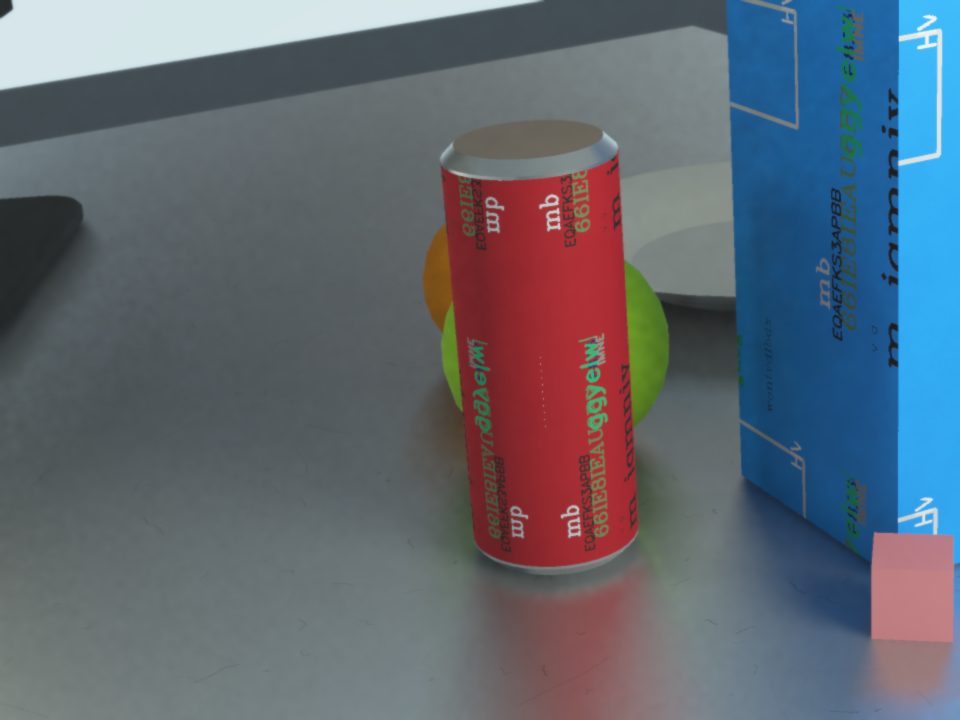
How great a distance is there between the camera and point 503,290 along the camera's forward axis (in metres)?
0.551

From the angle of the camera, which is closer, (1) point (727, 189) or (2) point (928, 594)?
(2) point (928, 594)

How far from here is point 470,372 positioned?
57.1cm

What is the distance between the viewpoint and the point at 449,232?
0.561 meters

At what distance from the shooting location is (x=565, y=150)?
1.784ft

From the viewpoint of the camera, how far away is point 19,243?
0.938 meters

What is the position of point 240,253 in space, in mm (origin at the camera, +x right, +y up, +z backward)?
(-118, 52, -926)

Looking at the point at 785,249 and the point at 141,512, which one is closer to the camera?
the point at 785,249

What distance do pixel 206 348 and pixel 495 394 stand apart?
0.878 ft

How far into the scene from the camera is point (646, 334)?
0.642 metres

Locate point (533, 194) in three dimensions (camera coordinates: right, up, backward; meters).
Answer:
(0.015, 0.047, -0.538)

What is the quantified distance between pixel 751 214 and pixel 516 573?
136mm

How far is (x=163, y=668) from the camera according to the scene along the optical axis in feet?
1.810

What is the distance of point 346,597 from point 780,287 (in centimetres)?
16.7

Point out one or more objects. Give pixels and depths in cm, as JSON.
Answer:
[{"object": "can", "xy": [542, 342], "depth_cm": 55.4}]

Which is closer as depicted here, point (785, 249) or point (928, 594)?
point (928, 594)

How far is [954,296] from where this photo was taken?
21.25 inches

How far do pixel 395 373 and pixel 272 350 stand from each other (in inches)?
2.57
